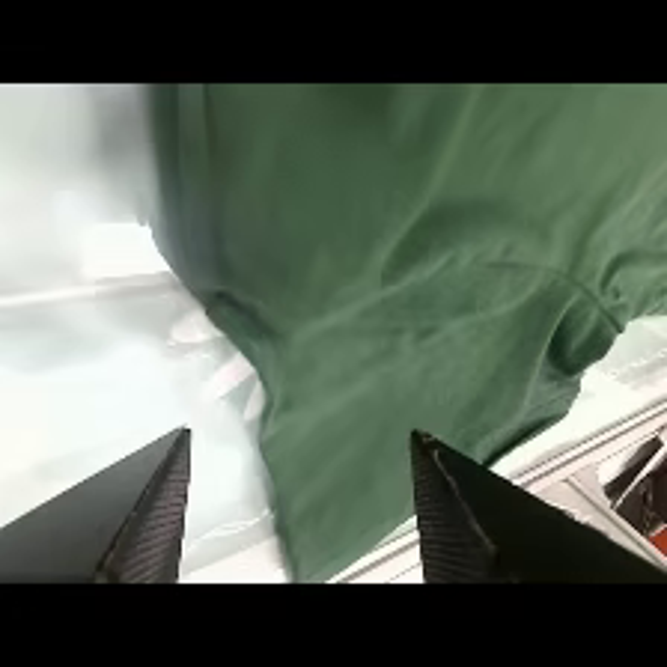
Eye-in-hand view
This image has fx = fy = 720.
How far does the camera sit from pixel (492, 314)? I need it in centimeters. Format: JSON
Answer: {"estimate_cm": 27.0}
how far away is pixel (492, 314) from pixel (84, 495)
I need it in centimeters. Format: JSON
Answer: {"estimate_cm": 21.1}
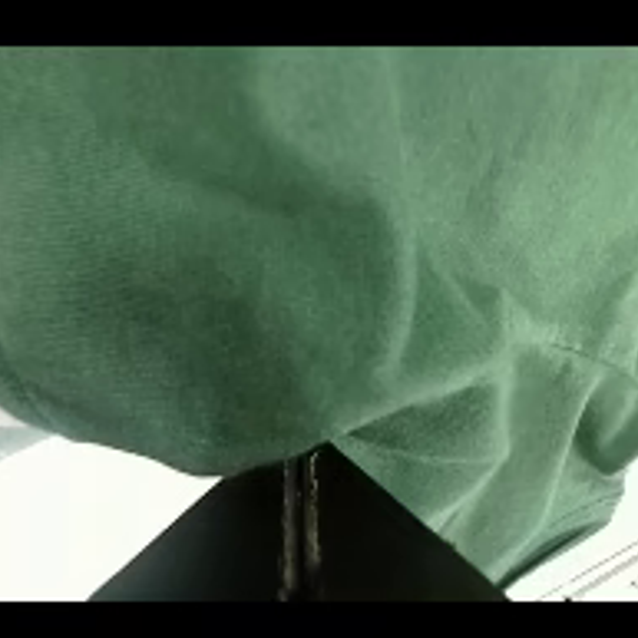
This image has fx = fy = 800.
How far does the camera sit from pixel (114, 557)? I need it in centimeters. Format: JSON
Answer: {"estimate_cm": 17.0}
how far away is pixel (31, 523) from pixel (64, 540)
I need it in centimeters. Format: JSON
Answer: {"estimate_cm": 1.0}
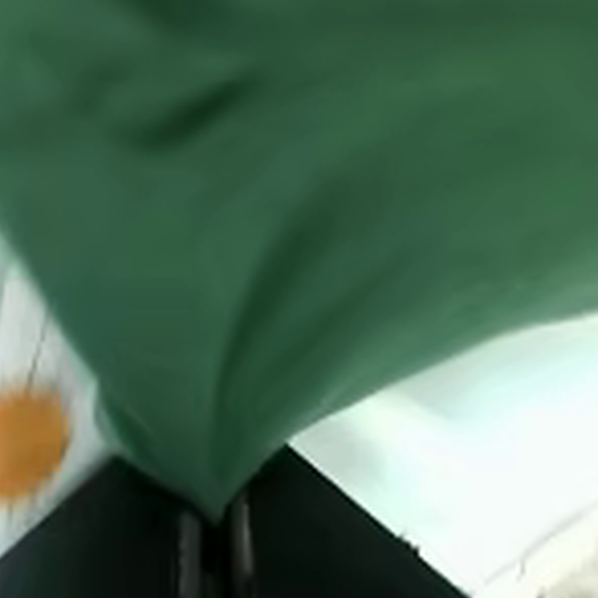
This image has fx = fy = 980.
How far does the camera sit from pixel (14, 473)? I need it in centimeters. Format: JSON
Answer: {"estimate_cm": 30.2}
how far away is pixel (534, 380) from pixel (14, 473)
I need it in centimeters. Format: JSON
Answer: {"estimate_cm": 24.7}
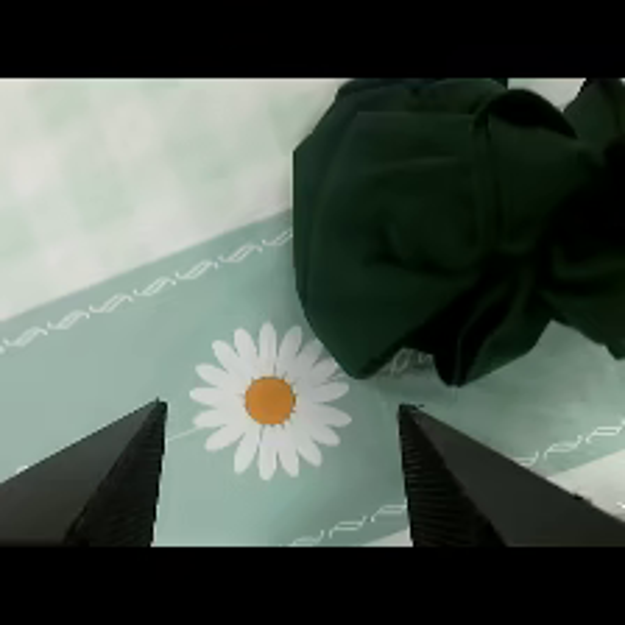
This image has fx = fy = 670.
How far does the camera sit from pixel (255, 115)? I need it in centimeters. Format: JSON
Answer: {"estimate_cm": 49.9}
how far away is pixel (121, 372) from pixel (177, 272)
I need it in centimeters. Format: JSON
Answer: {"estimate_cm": 8.7}
